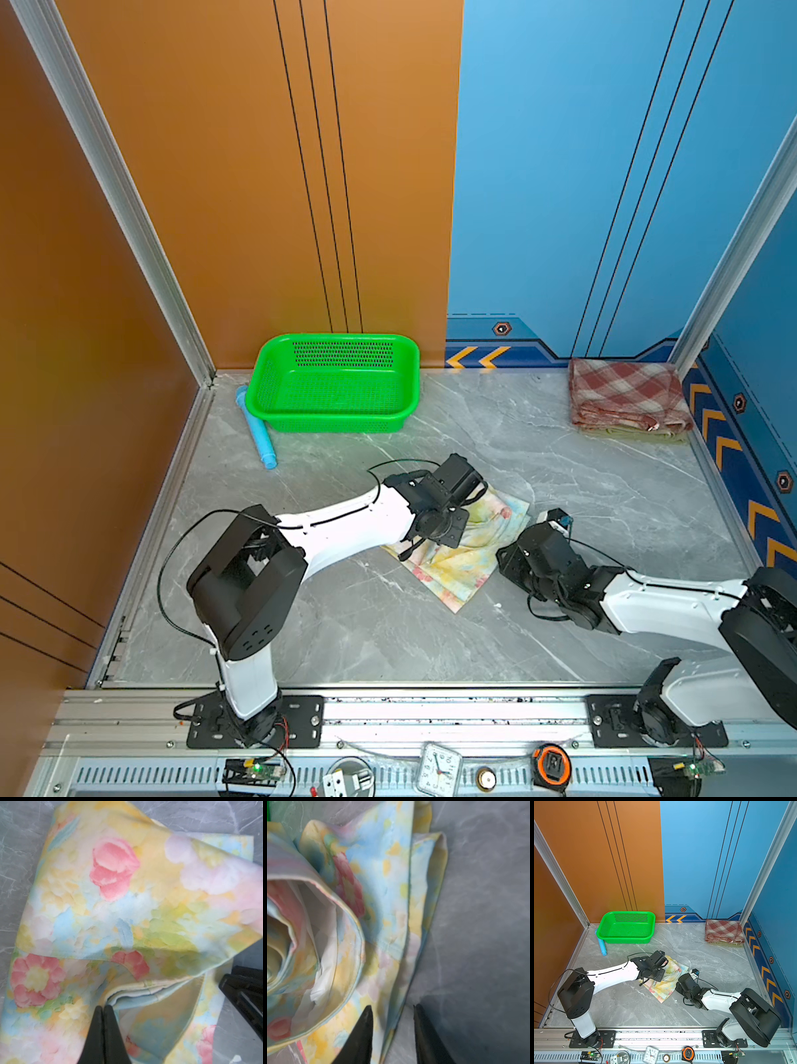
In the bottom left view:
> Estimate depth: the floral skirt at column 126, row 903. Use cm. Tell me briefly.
Approximately 10.7 centimetres.
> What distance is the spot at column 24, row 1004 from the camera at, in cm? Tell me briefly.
Around 12.0 centimetres.
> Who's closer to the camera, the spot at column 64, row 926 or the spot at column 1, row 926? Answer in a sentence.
The spot at column 64, row 926 is nearer the lens.
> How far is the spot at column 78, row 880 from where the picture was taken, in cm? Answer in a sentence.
It's 9.8 centimetres away.
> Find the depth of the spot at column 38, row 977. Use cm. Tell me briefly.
11.9 centimetres from the camera.
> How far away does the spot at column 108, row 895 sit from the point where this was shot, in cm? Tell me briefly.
About 10.2 centimetres from the camera.
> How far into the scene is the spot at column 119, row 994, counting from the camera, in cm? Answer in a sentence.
It's about 10.9 centimetres away.
